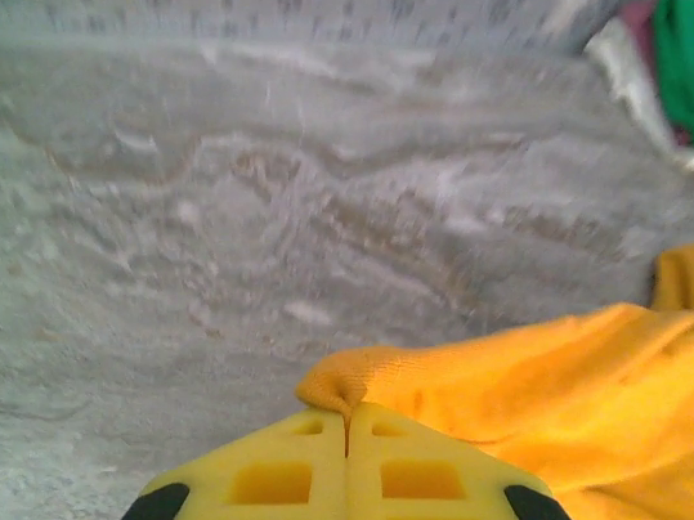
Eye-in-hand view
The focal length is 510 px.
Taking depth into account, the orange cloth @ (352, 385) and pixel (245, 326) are 243 millimeters apart.
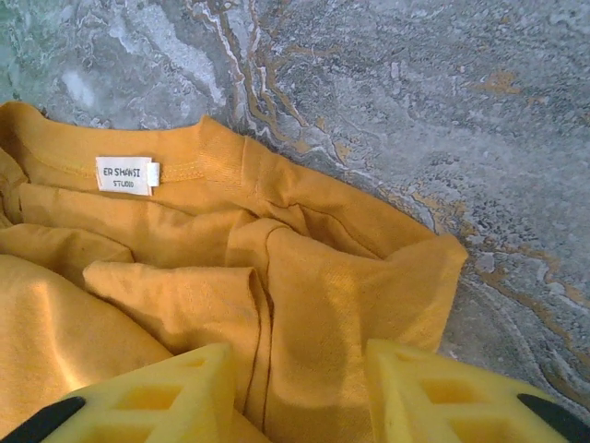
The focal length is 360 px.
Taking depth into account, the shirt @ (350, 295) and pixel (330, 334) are 12 millimeters apart.
